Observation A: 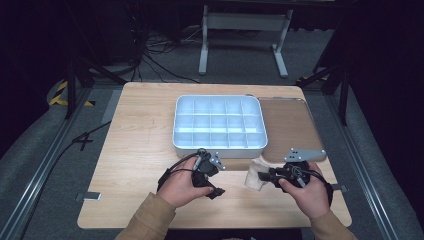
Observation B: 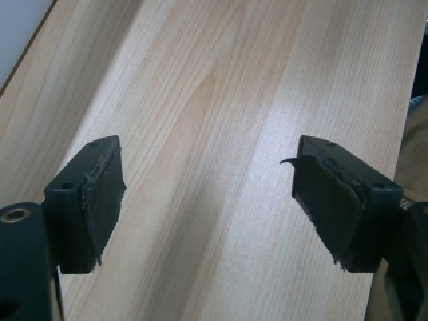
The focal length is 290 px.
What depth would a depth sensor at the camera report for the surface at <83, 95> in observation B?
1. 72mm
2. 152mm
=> 2
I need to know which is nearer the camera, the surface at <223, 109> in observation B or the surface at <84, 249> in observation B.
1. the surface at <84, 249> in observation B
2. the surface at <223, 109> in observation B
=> 1
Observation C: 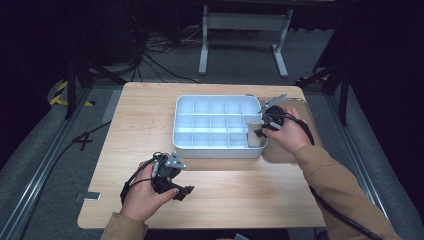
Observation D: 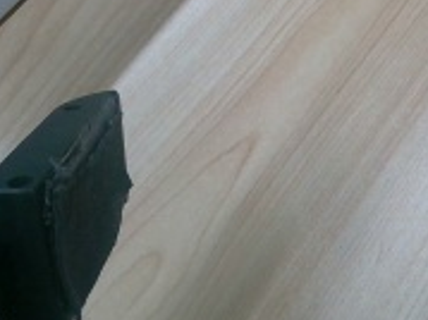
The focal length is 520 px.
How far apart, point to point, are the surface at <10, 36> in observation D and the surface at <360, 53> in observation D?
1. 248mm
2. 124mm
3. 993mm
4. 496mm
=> 2
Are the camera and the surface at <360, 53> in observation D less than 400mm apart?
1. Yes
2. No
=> 1
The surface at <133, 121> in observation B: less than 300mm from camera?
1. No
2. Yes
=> 2
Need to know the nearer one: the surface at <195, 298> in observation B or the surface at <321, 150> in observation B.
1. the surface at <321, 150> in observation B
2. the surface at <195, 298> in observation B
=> 1
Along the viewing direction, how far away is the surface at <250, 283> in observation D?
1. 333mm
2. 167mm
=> 2
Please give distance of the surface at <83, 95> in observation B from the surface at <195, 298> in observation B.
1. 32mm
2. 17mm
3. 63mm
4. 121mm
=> 4
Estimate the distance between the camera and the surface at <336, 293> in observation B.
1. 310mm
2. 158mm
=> 2
